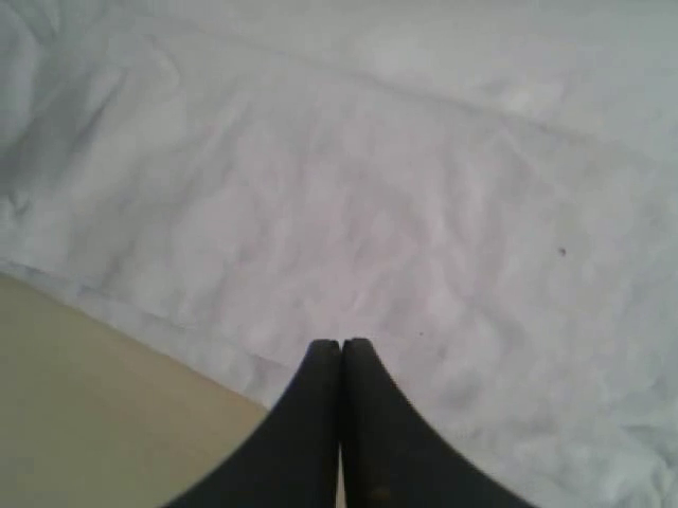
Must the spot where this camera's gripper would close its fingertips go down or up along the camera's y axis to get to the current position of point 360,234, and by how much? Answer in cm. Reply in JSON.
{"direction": "up", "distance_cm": 3.4}

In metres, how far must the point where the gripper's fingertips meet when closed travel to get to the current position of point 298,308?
0.082

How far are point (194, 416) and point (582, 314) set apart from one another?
0.505 feet

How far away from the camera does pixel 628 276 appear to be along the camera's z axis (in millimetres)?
205

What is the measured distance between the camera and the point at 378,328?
7.97 inches

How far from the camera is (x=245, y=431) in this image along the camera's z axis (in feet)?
0.658

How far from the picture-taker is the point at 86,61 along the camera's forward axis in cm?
20.0

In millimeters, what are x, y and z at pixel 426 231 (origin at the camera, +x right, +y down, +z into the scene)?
(35, -1, 203)

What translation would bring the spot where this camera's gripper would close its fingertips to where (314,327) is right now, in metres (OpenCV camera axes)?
(-0.010, 0.002, 0.081)

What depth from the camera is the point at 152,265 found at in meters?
0.199

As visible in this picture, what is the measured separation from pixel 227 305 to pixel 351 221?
0.187 ft

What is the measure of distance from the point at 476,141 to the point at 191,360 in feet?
0.454

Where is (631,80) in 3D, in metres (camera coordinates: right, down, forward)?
(0.116, -0.060, 0.207)

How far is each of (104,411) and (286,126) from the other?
128 millimetres

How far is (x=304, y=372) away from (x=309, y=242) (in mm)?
101

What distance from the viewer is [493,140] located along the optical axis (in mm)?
205

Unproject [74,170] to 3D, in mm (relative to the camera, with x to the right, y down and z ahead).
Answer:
(-98, -24, 197)

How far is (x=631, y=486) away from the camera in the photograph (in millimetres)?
200

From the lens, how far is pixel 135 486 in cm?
20.0

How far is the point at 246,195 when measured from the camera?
19.7 centimetres

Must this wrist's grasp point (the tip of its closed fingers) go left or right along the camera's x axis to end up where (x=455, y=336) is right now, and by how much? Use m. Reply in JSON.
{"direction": "right", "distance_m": 0.044}

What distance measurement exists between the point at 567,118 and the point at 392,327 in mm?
107
